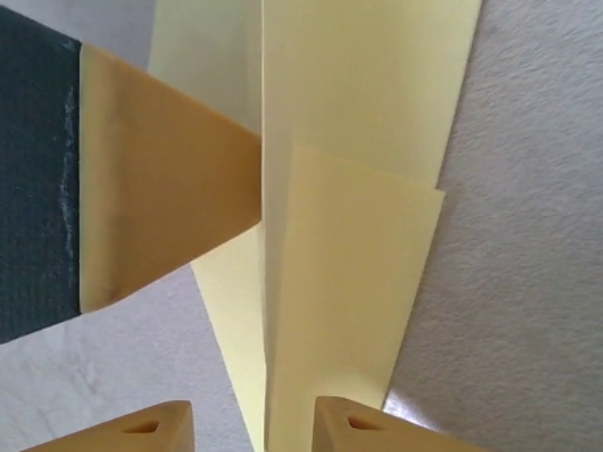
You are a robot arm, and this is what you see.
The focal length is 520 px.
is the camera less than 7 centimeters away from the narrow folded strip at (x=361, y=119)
nope

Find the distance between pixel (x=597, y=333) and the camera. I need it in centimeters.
8 centimeters

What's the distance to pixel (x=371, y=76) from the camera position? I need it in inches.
4 inches

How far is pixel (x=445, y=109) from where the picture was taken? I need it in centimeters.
10 centimeters

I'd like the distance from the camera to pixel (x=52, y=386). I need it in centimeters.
20 centimeters

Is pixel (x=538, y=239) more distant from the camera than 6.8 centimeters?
yep

